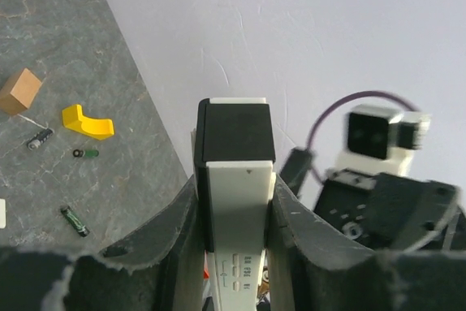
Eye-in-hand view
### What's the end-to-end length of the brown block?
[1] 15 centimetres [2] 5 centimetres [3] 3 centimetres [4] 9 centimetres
[2] 5 centimetres

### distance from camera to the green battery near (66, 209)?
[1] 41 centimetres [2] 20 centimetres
[1] 41 centimetres

